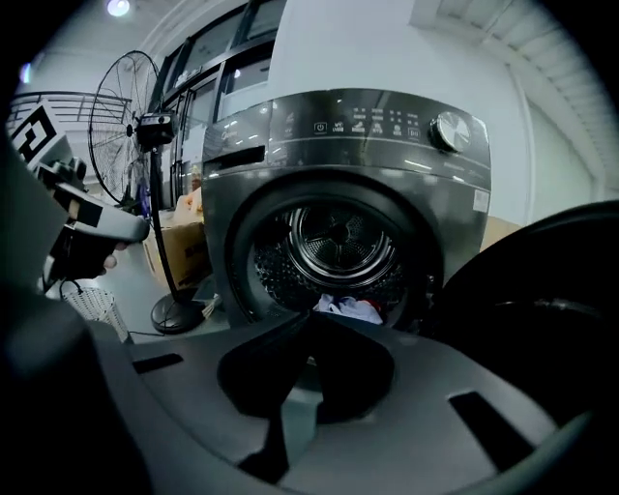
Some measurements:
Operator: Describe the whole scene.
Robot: A dark grey front-loading laundry machine stands with its round door open and some light fabric at the bottom of its opening. To the left are a black standing fan, a cardboard box, a white basket and a device with a black-and-white square marker. The gripper's jaws are at the bottom of the view, and the room has pale walls.
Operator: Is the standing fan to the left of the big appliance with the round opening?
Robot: Yes, it's on the left.
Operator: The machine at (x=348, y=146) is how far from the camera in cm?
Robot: 17.9 cm
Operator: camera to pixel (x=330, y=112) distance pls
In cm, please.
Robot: 17.2 cm
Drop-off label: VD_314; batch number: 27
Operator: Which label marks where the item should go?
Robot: VD_314
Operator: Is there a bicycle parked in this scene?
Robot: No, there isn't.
